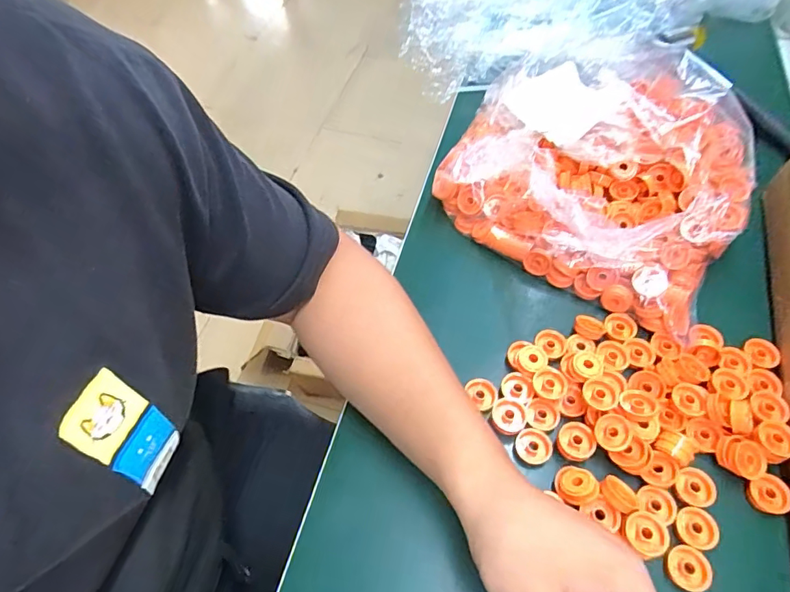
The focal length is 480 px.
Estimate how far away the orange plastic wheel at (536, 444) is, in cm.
36.2
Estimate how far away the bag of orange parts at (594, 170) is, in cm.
45.2
